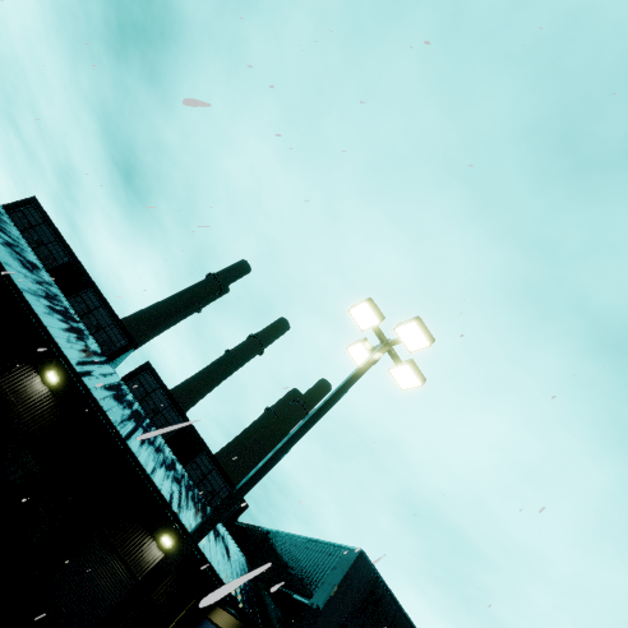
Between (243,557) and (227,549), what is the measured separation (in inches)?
107

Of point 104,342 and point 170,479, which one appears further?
point 104,342

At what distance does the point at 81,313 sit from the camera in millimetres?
23148

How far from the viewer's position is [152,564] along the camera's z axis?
1868 cm

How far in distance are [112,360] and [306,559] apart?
14.9m

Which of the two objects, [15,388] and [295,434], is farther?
[15,388]

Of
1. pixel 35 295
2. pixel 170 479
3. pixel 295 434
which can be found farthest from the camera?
pixel 170 479

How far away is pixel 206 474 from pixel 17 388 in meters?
11.4

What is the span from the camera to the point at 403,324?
9277mm

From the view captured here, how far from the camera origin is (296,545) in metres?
20.1

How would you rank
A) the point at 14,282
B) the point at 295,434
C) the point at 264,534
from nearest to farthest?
the point at 295,434, the point at 14,282, the point at 264,534

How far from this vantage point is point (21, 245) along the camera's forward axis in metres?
18.3

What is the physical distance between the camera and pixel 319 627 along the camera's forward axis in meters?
14.7

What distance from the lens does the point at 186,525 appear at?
1489 centimetres

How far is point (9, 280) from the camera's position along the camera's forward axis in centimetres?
1368

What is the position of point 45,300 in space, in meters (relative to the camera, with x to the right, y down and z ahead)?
(-11.10, -0.53, 16.18)

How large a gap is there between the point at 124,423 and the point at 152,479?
2636 millimetres

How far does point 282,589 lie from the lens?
696 inches

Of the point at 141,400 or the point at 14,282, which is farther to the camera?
the point at 141,400

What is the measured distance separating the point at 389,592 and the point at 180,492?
947 centimetres

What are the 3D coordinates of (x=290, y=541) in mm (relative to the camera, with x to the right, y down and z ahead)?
(-1266, 11560, 20726)

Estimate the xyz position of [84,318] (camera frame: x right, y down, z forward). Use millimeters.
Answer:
(-13485, 299, 23179)

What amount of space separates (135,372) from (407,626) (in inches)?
724
